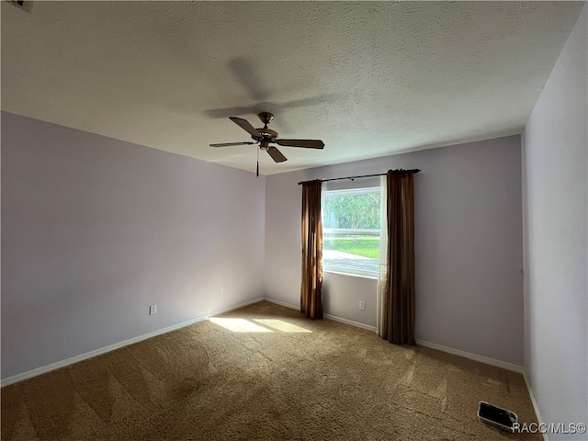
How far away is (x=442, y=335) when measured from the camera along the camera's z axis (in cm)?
275

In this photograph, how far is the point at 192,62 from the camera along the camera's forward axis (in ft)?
4.57

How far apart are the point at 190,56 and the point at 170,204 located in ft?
7.54

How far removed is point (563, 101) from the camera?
4.25 ft

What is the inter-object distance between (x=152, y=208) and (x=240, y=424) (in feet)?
8.54

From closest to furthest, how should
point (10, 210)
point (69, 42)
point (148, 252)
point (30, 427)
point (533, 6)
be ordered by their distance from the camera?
point (533, 6), point (69, 42), point (30, 427), point (10, 210), point (148, 252)

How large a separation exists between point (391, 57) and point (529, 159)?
1.74 meters

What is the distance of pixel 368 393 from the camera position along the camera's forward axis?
203 centimetres

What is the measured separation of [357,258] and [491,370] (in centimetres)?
186

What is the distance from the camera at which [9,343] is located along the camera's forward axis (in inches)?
81.6

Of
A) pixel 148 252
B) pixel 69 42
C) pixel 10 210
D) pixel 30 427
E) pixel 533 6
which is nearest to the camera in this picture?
pixel 533 6

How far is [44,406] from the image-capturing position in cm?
183

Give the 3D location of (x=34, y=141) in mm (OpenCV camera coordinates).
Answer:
(-2496, -755, 2199)

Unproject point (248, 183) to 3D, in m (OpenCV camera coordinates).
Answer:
(-0.85, -0.69, 4.27)

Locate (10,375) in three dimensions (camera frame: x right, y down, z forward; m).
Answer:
(-2.56, 1.40, 2.07)

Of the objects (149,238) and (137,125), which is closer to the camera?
(137,125)

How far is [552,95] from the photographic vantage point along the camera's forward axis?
1.45 m

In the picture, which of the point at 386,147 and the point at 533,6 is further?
the point at 386,147

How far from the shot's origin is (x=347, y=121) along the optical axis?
219 cm

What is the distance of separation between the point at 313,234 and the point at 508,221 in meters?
2.34

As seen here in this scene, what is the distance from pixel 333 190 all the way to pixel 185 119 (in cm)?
233

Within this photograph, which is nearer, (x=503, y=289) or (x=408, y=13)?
(x=408, y=13)

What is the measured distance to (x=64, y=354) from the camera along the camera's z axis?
2.36m
